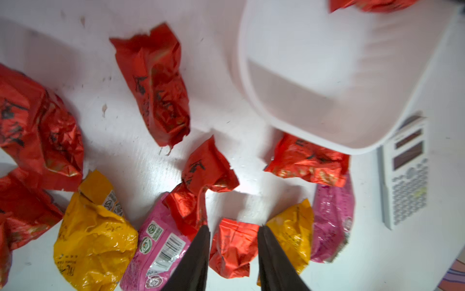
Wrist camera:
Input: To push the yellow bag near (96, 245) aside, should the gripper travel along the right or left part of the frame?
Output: Left.
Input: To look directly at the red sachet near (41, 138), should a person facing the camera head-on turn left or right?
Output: Right.
